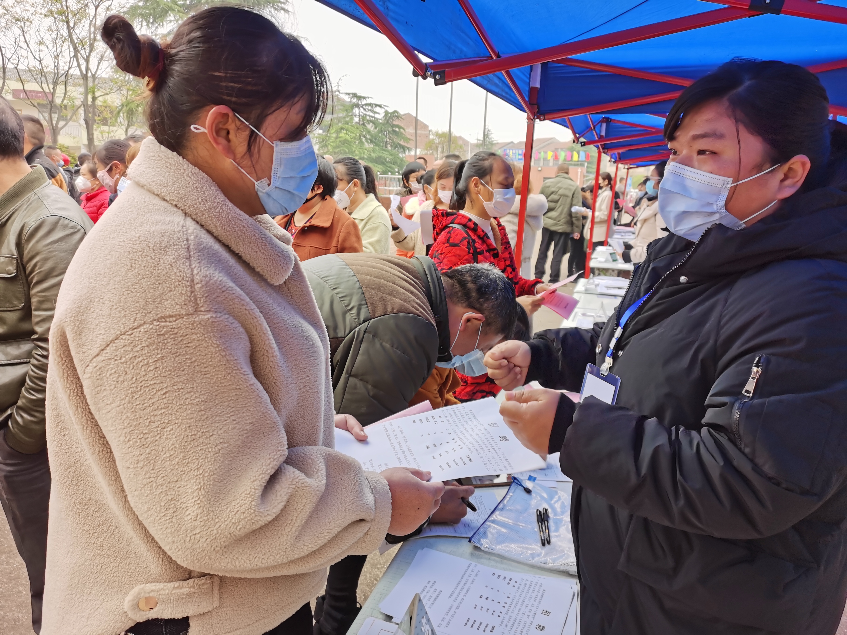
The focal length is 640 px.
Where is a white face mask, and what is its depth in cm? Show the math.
Position in the image: (698, 201)
Opposite edges: (659, 200), (776, 202)
Size in the image = √((776 - 659)² + (202 - 200)²) = 117 px
True size ≈ 14.3 cm
Depth = focal length · true size / size in the image = 640 · 14.3 / 117 = 78.2 cm
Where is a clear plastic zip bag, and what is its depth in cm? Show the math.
Position in the image: (524, 529)
Opposite edges: (480, 525), (572, 534)
Size in the image = √((572 - 480)² + (534 - 525)²) = 92 px
True size ≈ 13.7 cm
Depth = focal length · true size / size in the image = 640 · 13.7 / 92 = 95.3 cm
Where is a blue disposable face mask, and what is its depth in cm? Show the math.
Position in the image: (284, 173)
Opposite edges: (236, 113), (303, 201)
Size in the image = √((303 - 236)² + (201 - 113)²) = 111 px
True size ≈ 12.1 cm
Depth = focal length · true size / size in the image = 640 · 12.1 / 111 = 69.8 cm
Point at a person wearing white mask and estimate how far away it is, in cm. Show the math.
Position in the image: (482, 239)
Opposite edges: (477, 152), (489, 394)
Size in the image = √((489 - 477)² + (394 - 152)²) = 242 px
True size ≈ 76.9 cm
Depth = focal length · true size / size in the image = 640 · 76.9 / 242 = 203.4 cm
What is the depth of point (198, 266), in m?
0.557
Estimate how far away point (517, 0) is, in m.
1.410
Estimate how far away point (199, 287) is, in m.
0.550
